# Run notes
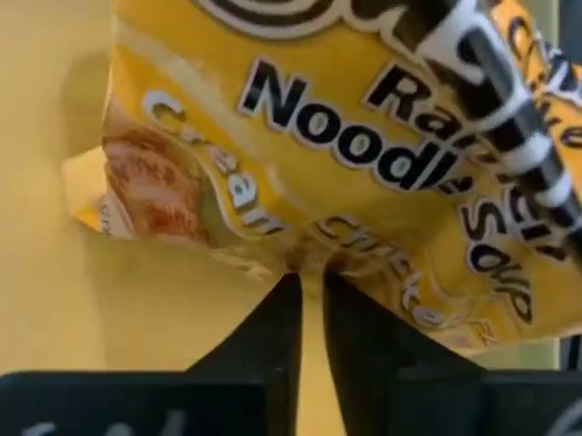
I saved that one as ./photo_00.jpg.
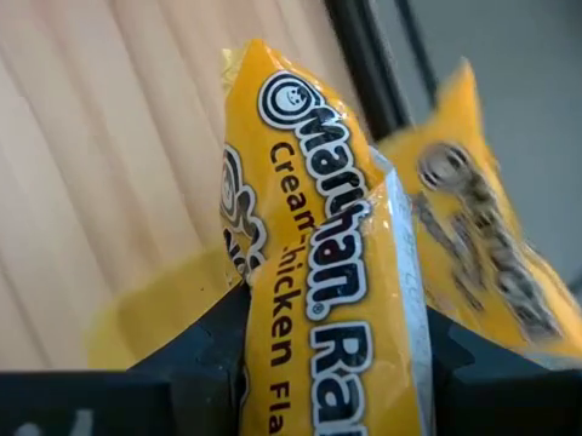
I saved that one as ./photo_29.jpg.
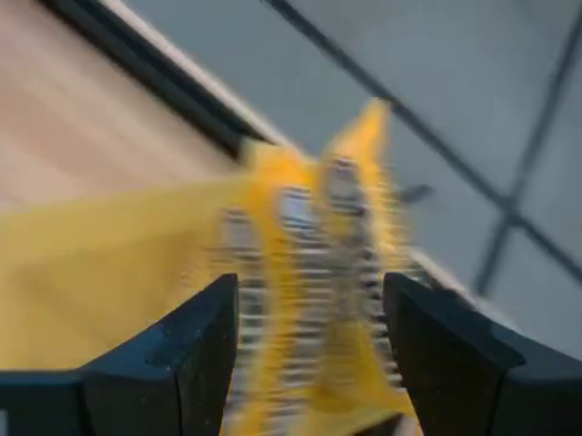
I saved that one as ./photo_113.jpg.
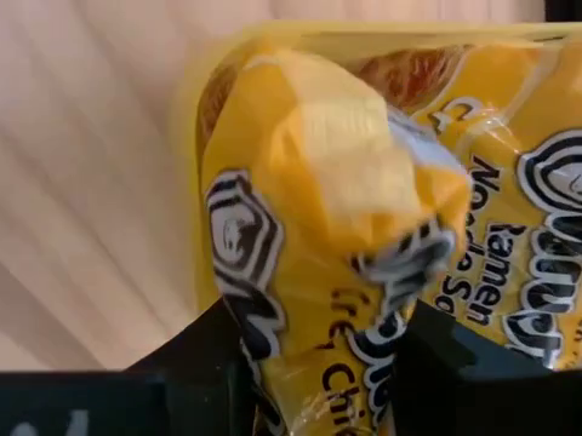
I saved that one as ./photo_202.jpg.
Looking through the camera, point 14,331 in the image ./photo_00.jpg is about 0.13m away.
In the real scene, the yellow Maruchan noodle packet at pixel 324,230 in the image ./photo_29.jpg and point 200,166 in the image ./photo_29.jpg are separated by 0.16m, point to point.
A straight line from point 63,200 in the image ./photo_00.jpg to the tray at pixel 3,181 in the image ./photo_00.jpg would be 0.02m long.
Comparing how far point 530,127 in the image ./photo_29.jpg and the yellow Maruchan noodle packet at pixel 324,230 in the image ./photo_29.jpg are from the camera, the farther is point 530,127 in the image ./photo_29.jpg.
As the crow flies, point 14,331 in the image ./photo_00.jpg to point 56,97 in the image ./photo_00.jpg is 0.08m.
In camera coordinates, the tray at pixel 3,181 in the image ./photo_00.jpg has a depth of 0.12m.
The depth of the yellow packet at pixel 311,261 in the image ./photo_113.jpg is 0.16m.
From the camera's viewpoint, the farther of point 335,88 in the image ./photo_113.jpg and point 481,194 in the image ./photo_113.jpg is point 481,194 in the image ./photo_113.jpg.
